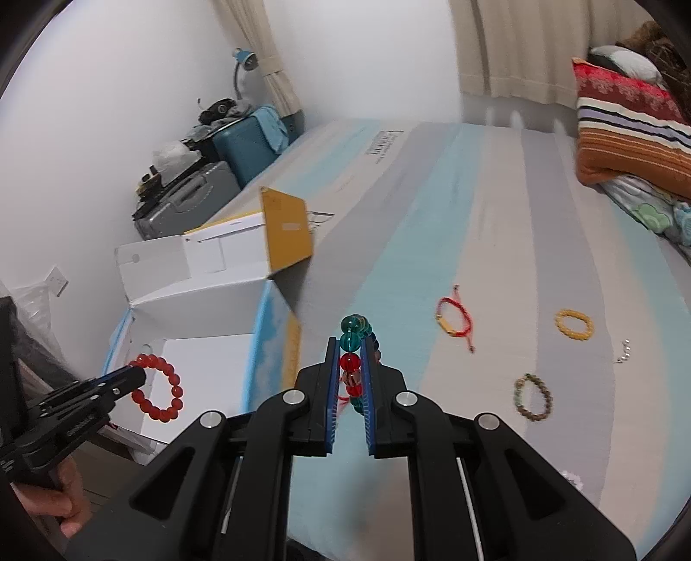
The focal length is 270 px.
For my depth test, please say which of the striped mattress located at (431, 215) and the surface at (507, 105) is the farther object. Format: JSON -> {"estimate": "surface at (507, 105)"}
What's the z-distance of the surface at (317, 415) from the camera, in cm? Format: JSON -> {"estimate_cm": 7.2}
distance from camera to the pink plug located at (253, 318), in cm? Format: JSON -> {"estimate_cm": null}
